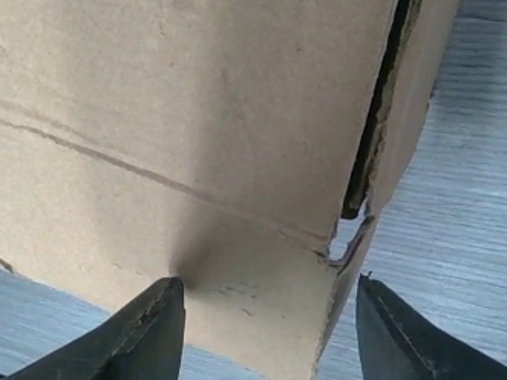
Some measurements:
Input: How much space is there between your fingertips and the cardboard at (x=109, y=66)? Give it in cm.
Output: Close to 6cm.
